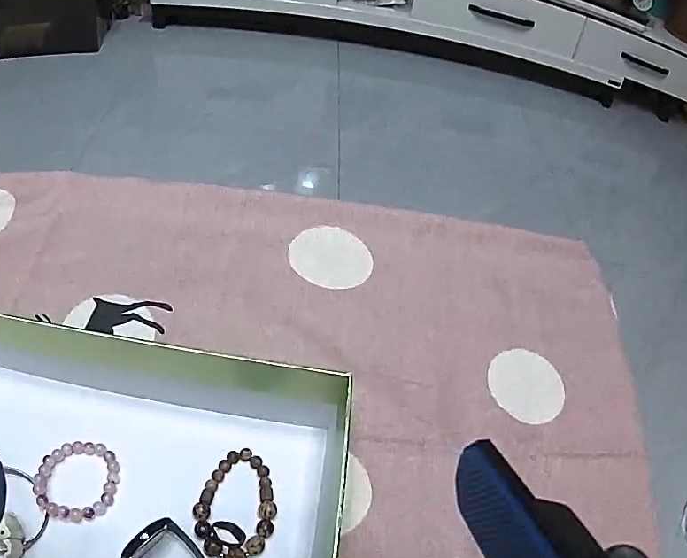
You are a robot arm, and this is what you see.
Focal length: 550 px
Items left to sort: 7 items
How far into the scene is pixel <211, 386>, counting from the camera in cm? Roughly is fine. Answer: 32 cm
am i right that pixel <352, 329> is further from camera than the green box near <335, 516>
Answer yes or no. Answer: yes
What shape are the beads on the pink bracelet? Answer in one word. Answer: Round
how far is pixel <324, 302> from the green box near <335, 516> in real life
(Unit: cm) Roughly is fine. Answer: 21 cm
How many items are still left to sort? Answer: 7 items
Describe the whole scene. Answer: A pink cloth with big white dots is spread out in a room with a shiny grey tiled floor, and an open box with a green rim and white inside rests on it. The box holds beaded bracelets and a few other small items. White cabinets with dark handles stand along the far side of the room, and part of a dark blue and black gripper shows at the lower right.
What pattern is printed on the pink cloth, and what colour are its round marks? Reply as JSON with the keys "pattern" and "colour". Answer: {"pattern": "large dots", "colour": "white"}
